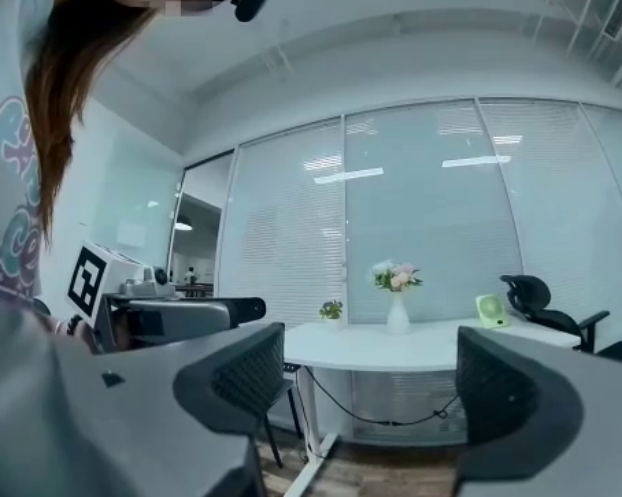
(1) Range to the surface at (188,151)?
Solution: approx. 2.42 m
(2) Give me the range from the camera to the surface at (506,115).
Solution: approx. 0.89 m
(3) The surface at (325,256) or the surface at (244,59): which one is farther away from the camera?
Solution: the surface at (244,59)
